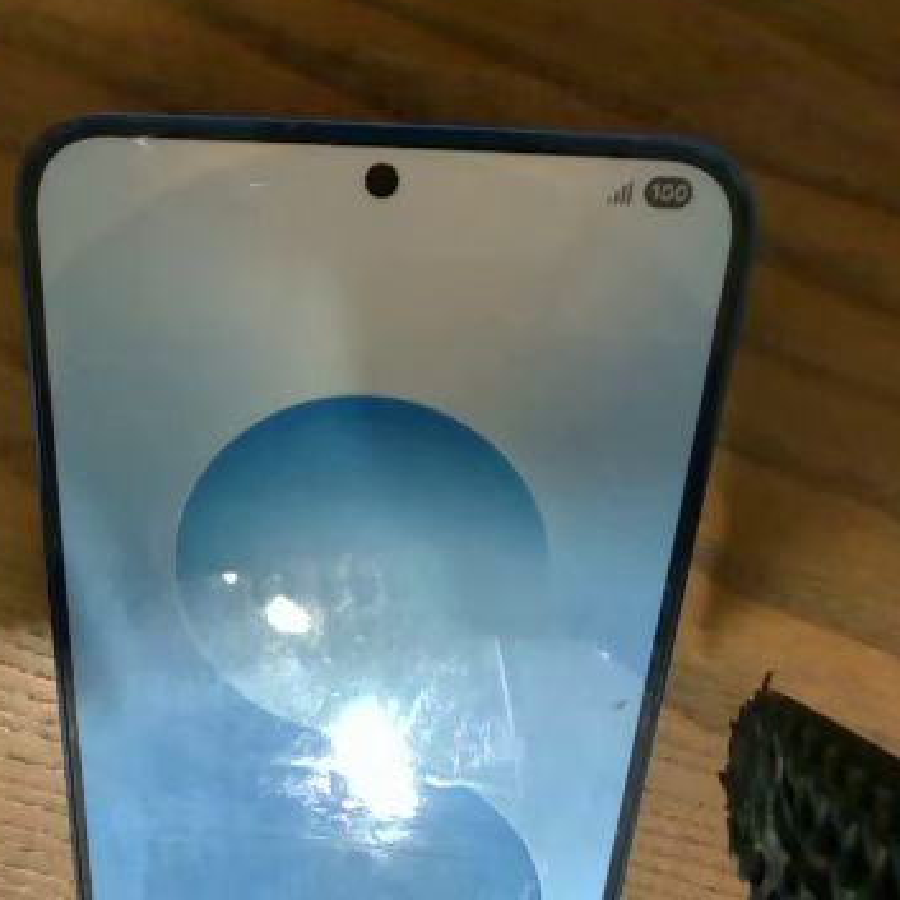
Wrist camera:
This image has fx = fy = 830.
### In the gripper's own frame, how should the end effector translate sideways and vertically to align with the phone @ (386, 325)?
right: 0.6 cm, up: 4.4 cm

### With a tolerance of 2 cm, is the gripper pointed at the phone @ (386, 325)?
no

